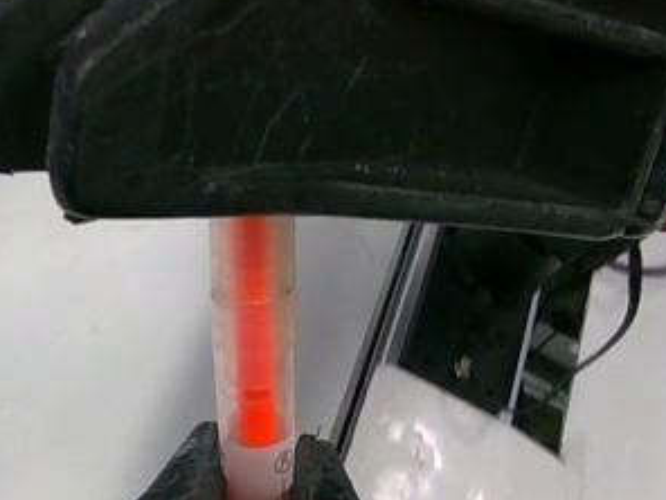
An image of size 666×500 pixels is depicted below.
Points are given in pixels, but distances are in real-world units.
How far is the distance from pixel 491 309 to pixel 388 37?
46.1 cm

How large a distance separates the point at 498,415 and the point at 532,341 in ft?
0.213

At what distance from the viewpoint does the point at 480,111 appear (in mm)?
111

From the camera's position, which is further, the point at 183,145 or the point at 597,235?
the point at 597,235

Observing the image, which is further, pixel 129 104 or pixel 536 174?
pixel 536 174

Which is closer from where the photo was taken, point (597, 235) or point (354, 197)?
point (354, 197)

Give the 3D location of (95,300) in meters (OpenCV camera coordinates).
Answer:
(-0.124, 0.027, 0.456)

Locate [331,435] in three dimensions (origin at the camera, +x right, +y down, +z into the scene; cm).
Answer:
(-0.1, 10.0, 47.1)

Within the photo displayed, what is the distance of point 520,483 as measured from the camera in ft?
1.629

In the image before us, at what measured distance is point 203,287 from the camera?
0.486 metres

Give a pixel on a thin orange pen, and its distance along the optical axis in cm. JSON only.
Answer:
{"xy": [253, 334], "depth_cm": 10.6}

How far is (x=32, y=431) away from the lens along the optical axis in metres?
0.409

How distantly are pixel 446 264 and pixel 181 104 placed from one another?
47.2 cm

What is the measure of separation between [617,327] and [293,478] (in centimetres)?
51.8

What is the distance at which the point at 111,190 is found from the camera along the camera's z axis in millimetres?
78

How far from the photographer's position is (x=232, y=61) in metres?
0.084

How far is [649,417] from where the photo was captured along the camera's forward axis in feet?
1.854

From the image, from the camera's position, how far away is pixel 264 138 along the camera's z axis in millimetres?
89
